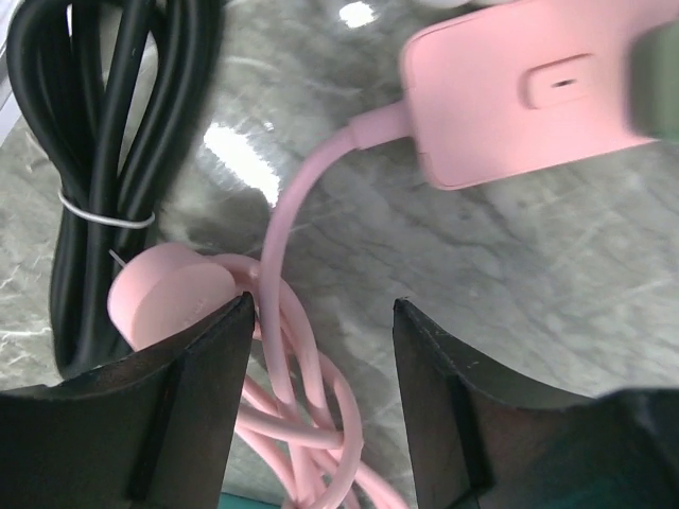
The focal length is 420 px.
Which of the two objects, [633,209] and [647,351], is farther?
[647,351]

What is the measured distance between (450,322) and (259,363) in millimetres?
86

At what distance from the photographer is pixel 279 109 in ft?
0.462

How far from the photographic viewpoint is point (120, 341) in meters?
0.157

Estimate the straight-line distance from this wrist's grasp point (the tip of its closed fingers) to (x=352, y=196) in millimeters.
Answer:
41

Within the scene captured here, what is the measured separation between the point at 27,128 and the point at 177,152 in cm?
5.8

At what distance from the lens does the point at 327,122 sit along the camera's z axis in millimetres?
141

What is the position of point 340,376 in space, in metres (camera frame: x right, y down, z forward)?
(0.001, 0.050, 0.174)

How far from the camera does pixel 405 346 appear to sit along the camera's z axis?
0.394 ft

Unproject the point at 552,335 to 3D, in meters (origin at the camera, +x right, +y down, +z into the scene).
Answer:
(0.088, 0.032, 0.169)

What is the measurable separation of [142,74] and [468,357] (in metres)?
0.135

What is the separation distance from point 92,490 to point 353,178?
4.57 inches

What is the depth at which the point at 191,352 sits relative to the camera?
9.3 centimetres

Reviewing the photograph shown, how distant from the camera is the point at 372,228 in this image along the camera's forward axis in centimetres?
15.6

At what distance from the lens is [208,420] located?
0.339 feet

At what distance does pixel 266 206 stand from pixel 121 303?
6.0cm

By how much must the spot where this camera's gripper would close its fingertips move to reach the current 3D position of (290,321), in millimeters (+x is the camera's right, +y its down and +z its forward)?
(-12, 7, 8)

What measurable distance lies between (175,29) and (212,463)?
0.121 m

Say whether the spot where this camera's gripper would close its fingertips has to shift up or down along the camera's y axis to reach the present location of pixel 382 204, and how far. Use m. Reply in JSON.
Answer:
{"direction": "up", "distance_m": 0.037}

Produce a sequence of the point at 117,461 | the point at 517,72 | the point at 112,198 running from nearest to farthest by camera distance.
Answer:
1. the point at 117,461
2. the point at 517,72
3. the point at 112,198

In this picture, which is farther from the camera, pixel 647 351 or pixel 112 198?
pixel 647 351

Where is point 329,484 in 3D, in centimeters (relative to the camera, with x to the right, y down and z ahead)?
(-0.4, 9.9, 17.9)

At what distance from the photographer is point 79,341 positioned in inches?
6.06

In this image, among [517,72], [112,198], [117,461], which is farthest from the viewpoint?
[112,198]

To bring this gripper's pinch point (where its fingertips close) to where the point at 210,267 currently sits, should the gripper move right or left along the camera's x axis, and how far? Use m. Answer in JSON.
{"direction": "left", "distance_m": 0.034}

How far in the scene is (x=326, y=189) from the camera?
0.496 feet
